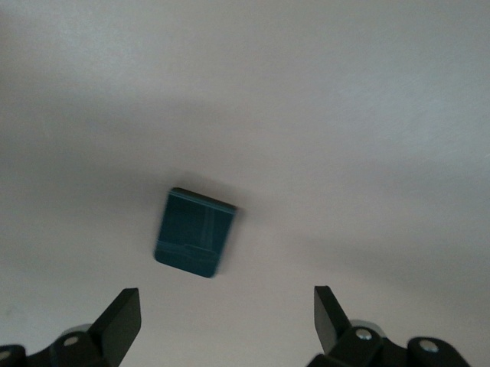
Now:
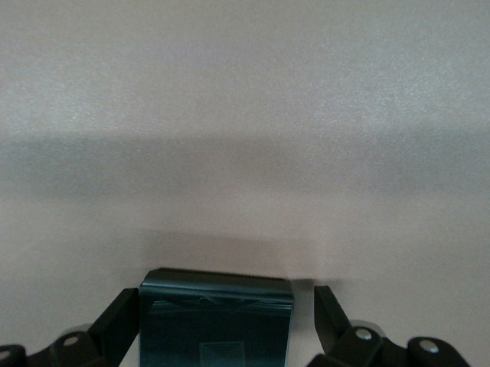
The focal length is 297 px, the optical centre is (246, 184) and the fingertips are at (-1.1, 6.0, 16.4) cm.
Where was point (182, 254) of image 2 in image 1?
[191, 184]
